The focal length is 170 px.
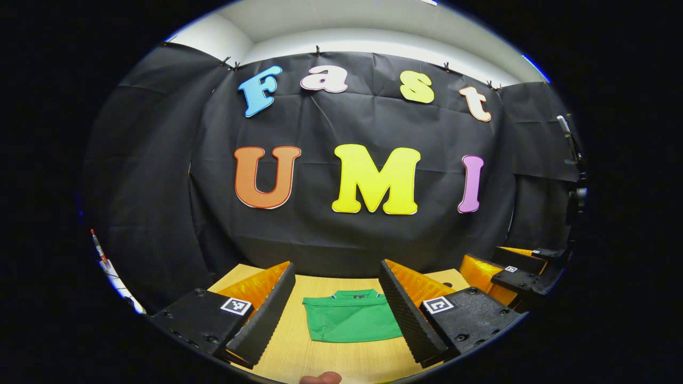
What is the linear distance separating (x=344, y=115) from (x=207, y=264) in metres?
1.025

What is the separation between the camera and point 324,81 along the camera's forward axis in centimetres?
62.2

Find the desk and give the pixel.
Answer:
(341,363)

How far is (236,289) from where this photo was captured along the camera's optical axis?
0.257 ft

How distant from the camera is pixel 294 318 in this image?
1.219ft

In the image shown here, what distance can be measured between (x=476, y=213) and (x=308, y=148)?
0.824 m

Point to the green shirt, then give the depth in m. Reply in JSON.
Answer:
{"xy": [351, 323], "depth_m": 0.370}

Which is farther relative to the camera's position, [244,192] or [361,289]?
[244,192]

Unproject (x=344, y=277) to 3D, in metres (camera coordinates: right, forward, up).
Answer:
(0.017, 0.637, -0.391)

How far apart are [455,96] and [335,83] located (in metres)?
0.603

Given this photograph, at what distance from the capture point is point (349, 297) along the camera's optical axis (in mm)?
504

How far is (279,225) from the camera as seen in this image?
625 millimetres

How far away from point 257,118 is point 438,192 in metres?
0.852

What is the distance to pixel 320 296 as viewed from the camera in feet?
1.677

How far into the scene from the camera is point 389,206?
0.605 metres

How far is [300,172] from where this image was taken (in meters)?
0.625

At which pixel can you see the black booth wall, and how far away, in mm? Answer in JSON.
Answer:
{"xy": [346, 240], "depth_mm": 615}

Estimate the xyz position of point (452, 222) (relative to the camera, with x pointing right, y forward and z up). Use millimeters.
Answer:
(476, 604, -135)
